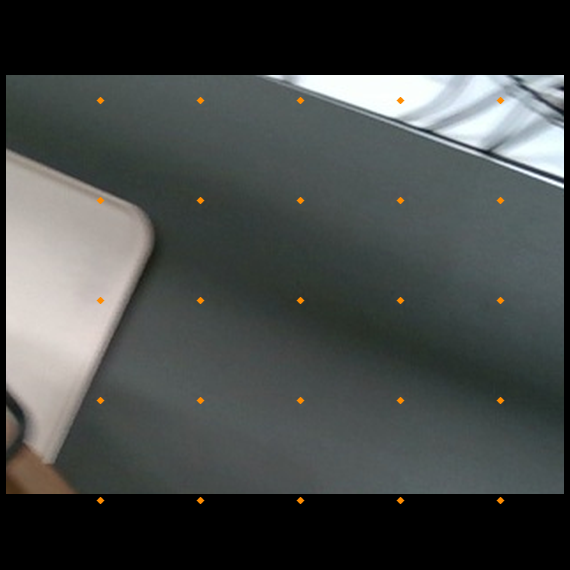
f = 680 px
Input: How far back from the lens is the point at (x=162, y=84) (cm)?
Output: ~63.8cm
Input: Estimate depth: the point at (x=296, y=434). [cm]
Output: ~59.4cm
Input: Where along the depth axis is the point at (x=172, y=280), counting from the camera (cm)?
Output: ~61.0cm
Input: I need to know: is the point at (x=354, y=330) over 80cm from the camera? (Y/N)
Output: N
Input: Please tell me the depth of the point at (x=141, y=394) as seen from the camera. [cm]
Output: ~59.1cm
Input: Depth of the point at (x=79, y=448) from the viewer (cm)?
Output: ~58.0cm
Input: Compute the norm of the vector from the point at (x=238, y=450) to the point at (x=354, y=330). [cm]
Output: ~14.8cm
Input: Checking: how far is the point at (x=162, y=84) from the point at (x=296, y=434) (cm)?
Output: ~34.3cm
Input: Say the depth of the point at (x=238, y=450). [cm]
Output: ~58.8cm
